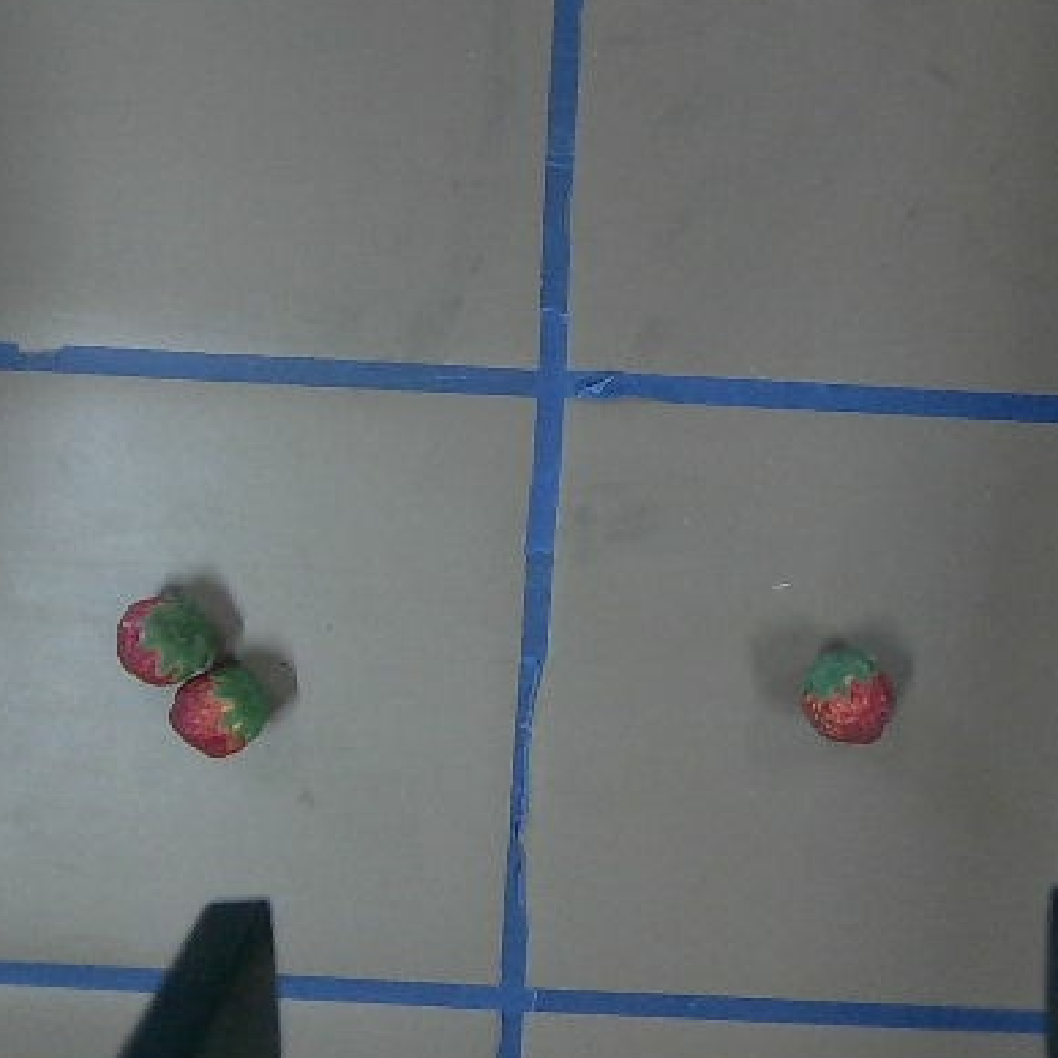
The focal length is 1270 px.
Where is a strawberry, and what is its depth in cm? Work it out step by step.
Position in the image: (846, 693)
Endpoints: (807, 676), (890, 717)
Apparent span = √((890 - 807)² + (717 - 676)²) = 93 px
Real span ≈ 3.2 cm
Depth = focal length · real span / apparent span = 1270 · 3.2 / 93 = 43.7 cm
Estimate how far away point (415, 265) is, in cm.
44.5
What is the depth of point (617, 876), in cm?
48.2
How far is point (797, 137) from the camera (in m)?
0.438
